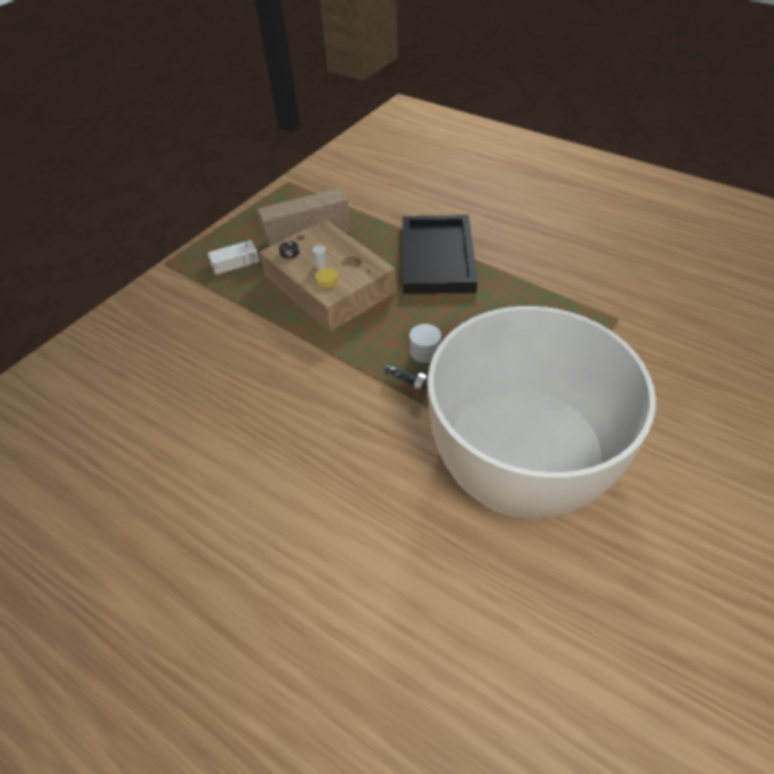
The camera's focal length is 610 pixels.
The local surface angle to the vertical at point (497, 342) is 6°.
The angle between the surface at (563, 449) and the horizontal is 0°.
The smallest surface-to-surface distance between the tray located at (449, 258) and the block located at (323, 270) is 0.9 centimetres.
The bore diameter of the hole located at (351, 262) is 2.3 centimetres.
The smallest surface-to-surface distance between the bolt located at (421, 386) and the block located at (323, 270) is 9.1 centimetres.
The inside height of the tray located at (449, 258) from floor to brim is 0.8 centimetres.
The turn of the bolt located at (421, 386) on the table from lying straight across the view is 30°.
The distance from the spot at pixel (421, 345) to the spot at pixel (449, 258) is 17.2 centimetres.
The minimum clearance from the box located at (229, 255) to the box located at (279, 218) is 1.7 centimetres.
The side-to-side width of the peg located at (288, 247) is 2.3 centimetres.
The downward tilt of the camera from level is 50°.
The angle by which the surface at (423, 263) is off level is 0°.
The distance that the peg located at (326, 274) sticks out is 0.8 centimetres.
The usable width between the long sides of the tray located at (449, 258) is 7.1 centimetres.
